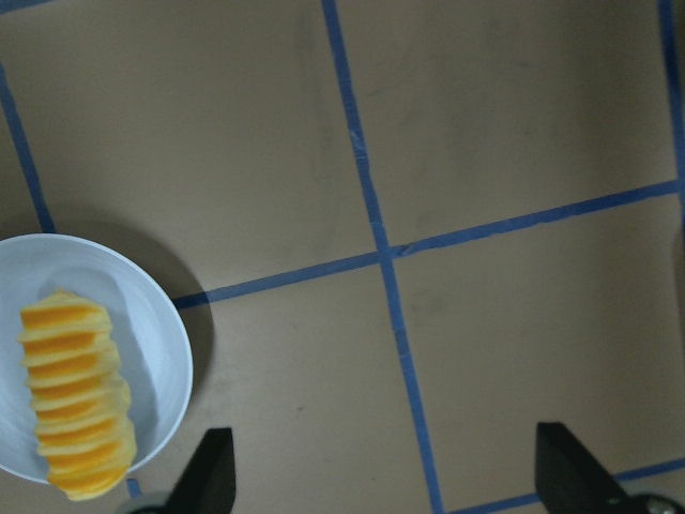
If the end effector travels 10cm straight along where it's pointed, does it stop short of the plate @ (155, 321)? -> yes
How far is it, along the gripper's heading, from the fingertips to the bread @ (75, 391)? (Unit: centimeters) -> 18.2
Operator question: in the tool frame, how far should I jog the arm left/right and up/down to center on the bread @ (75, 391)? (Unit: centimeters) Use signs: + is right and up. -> -20.1, -5.7
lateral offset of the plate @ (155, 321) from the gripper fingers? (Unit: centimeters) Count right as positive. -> -16.0
